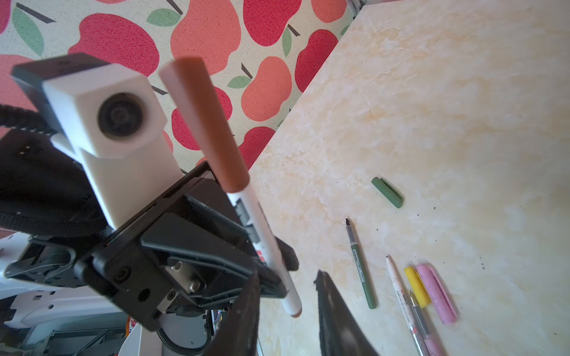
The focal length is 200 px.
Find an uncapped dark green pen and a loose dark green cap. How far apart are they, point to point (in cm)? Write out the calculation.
Uncapped dark green pen: at (361, 265), depth ~ 29.5 cm
Loose dark green cap: at (387, 191), depth ~ 30.9 cm
Offset across the image ~ 11.0 cm
Depth offset = 30.9 - 29.5 = 1.4 cm
Distance = sqrt(offset across the image**2 + depth offset**2) = sqrt(11.0**2 + 1.4**2) = 11.1 cm
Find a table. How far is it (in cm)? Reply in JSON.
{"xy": [447, 123], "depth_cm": 29.8}
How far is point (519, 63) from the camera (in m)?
0.267
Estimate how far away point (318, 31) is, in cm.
60.2
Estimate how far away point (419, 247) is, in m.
0.264
